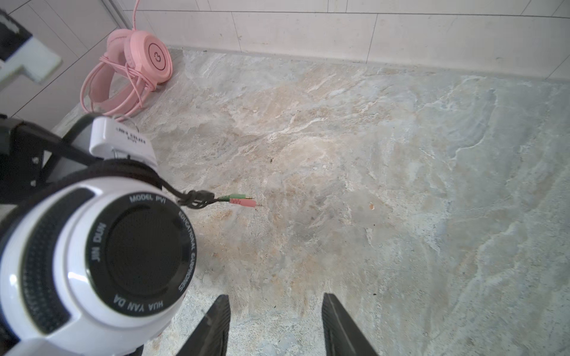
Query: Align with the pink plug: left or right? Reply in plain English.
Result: Left for the pink plug.
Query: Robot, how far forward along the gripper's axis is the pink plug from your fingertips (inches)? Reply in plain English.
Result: Roughly 8.4 inches ahead of the tips.
